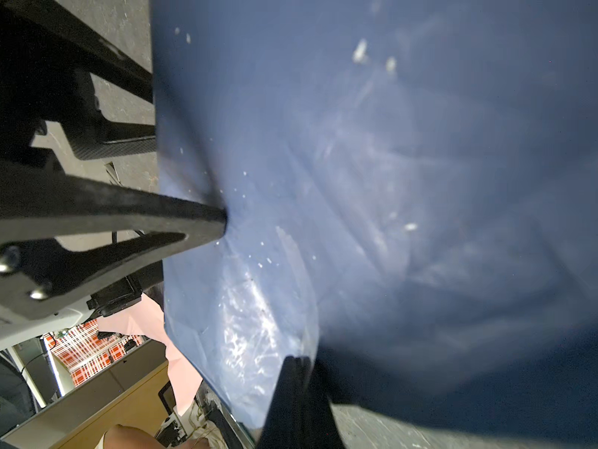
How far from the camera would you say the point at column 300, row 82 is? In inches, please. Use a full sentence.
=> The camera depth at the point at column 300, row 82 is 2.0 inches.
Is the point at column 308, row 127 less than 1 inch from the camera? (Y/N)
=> N
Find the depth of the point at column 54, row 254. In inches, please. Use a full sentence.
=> The range from the camera to the point at column 54, row 254 is 3.1 inches.
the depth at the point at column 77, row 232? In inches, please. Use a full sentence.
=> Along the camera's viewing axis, the point at column 77, row 232 is 2.9 inches out.
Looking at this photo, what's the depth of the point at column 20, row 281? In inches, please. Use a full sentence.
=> The image puts the point at column 20, row 281 at a depth of 2.8 inches.
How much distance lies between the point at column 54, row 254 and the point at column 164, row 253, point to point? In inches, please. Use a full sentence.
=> The segment joining the point at column 54, row 254 and the point at column 164, row 253 has a length of 1.2 inches.
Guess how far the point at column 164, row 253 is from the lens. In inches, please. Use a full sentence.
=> Measured from the camera, the point at column 164, row 253 is 3.9 inches away.
